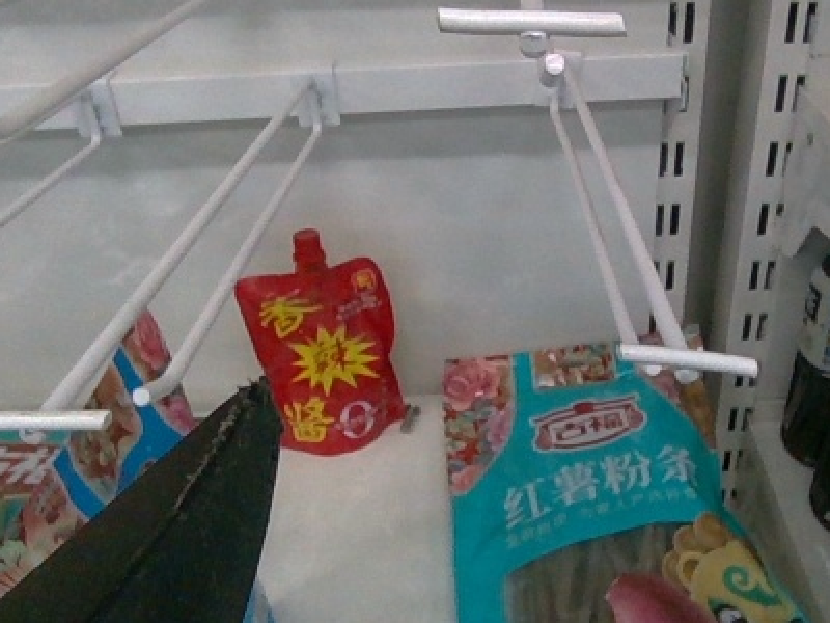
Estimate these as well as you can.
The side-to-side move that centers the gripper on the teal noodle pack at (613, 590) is 0.033 meters right.
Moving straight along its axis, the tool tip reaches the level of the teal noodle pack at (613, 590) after 0.216 meters.
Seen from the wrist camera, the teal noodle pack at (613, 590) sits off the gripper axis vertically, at 0.327 meters down.
